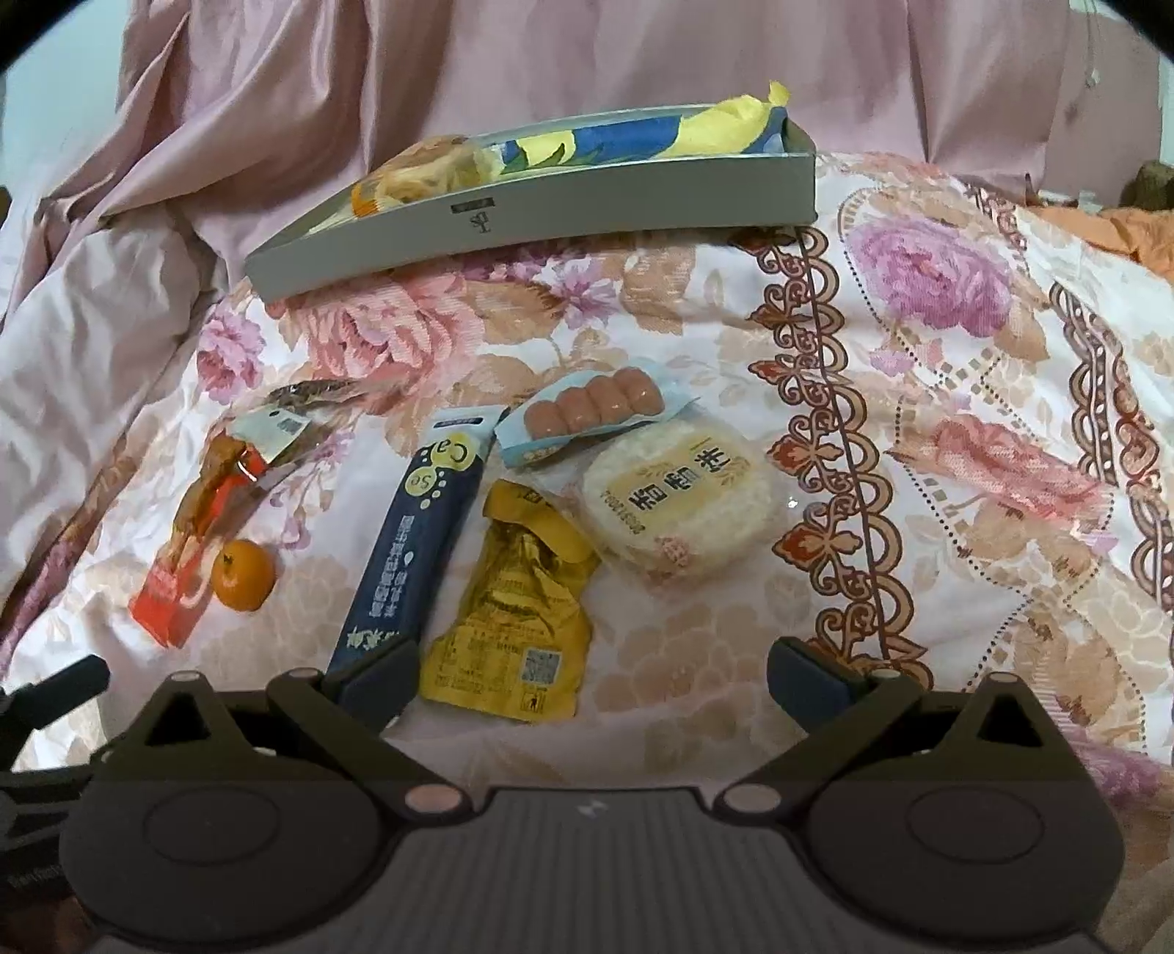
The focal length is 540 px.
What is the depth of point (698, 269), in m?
0.253
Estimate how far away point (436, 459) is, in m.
0.252
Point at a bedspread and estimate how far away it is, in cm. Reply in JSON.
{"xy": [952, 376], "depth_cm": 22.8}
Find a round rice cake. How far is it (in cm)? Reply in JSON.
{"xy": [679, 494], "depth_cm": 19.9}
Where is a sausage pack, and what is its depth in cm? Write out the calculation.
Location: (585, 402)
Edge pixels: (496, 436), (674, 378)
Apparent size = √((674 − 496)² + (436 − 378)²) = 187 px
Physical size ≈ 9.2 cm
Depth = focal length × physical size ÷ apparent size = 540 × 9.2 ÷ 187 = 26.6 cm
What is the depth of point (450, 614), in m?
0.214
